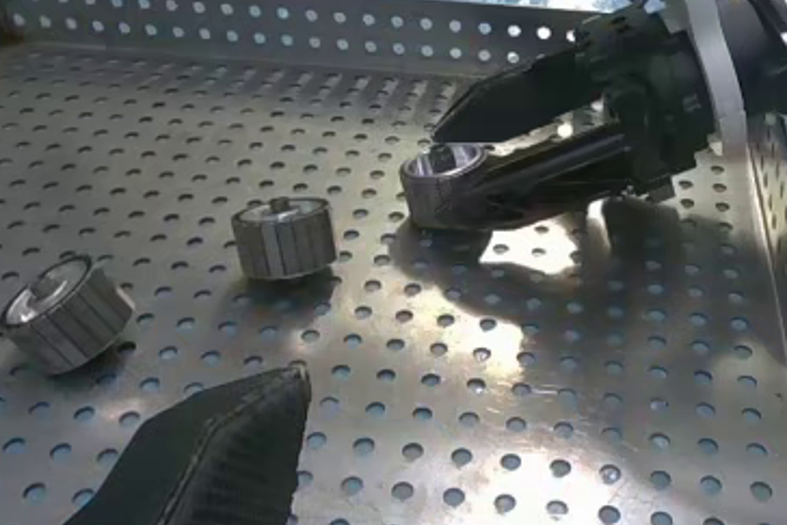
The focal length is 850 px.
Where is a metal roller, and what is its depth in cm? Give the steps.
Location: (68, 314)
Edges: (28, 355), (107, 276)
Size in pixels = √((107 − 28)² + (355 − 276)²) = 112 px
Actual size ≈ 3.5 cm
Depth = focal length × actual size / size in pixels = 850 × 3.5 / 112 = 26.6 cm
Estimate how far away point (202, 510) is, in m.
0.073
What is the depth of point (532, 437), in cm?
26.5
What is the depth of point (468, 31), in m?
0.435
